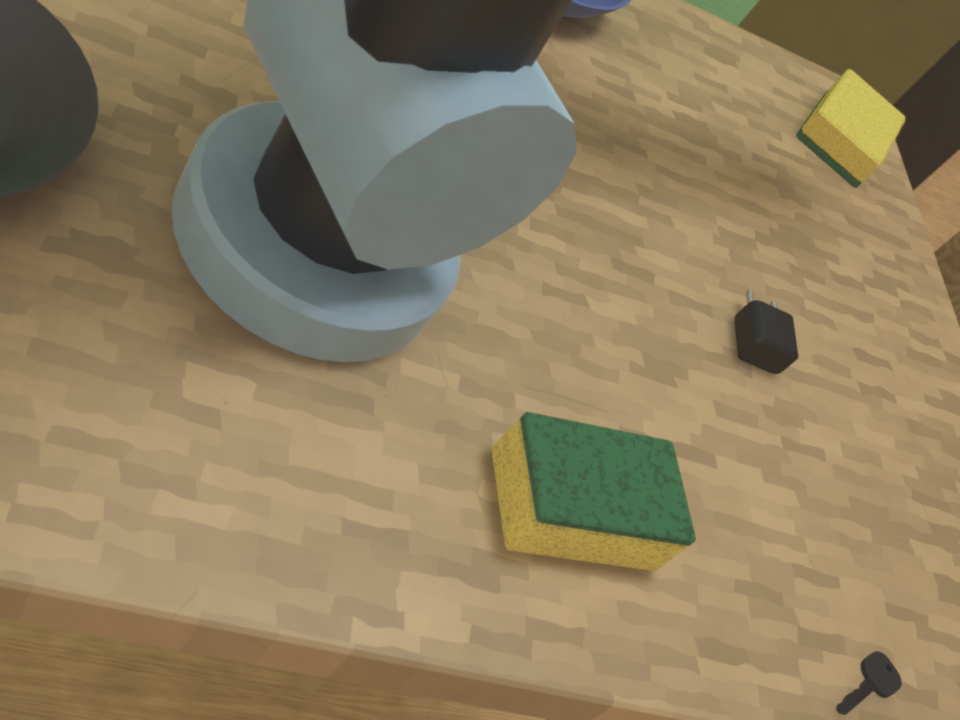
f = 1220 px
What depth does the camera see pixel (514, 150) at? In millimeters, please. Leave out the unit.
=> 507
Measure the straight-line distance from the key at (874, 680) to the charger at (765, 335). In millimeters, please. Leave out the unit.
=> 208
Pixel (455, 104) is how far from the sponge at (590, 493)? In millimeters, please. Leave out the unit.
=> 199
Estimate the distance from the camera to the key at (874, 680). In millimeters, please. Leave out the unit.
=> 640
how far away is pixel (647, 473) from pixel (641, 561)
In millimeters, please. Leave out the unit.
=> 43
